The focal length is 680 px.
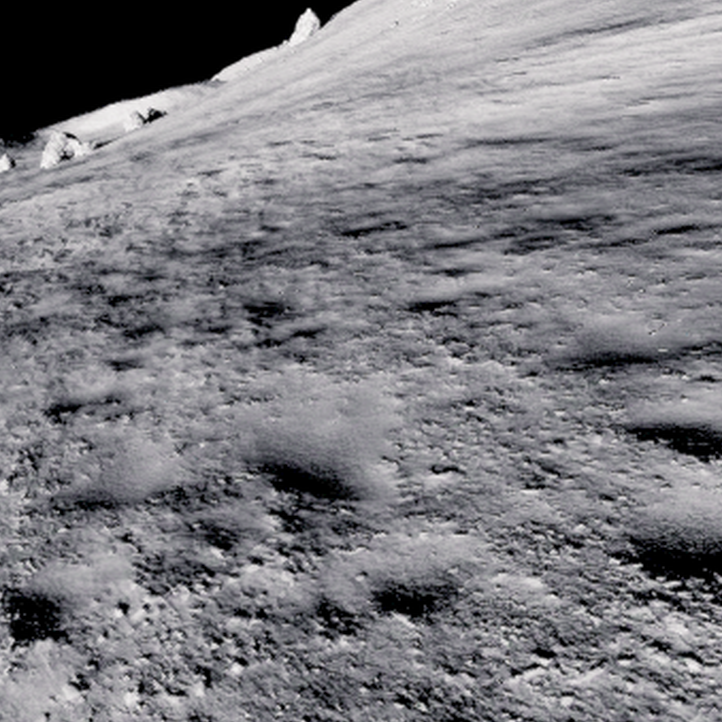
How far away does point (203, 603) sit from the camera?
4.13m

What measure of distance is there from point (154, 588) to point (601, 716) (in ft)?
7.99

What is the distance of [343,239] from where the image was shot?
36.3ft

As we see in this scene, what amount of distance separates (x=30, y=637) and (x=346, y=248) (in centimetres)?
750

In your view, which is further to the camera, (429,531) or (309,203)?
(309,203)

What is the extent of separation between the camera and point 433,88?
25.2 m

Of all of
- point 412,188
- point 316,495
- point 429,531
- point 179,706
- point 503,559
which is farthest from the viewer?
point 412,188

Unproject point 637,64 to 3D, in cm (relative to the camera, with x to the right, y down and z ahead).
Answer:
(737, -809, 1894)

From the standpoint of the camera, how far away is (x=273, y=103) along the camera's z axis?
41523 mm

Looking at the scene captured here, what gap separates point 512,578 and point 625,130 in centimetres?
1163

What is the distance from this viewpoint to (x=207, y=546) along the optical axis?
15.1ft

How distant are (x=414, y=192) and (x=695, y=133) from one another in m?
4.60

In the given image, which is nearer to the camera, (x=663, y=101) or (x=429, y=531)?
(x=429, y=531)

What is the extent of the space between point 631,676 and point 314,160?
1771cm

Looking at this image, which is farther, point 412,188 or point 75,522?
point 412,188

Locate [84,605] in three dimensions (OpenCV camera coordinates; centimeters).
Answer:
(-172, 148, 429)

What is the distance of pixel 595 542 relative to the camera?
4.05 metres

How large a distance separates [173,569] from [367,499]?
4.29 ft

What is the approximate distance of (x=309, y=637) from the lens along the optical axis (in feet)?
12.4

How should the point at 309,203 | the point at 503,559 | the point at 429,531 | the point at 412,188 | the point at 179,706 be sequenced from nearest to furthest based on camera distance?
the point at 179,706 < the point at 503,559 < the point at 429,531 < the point at 412,188 < the point at 309,203

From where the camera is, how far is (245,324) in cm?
836

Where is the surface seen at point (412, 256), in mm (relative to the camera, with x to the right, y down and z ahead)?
(647, -1451, 9374)

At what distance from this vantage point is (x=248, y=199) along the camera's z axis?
666 inches
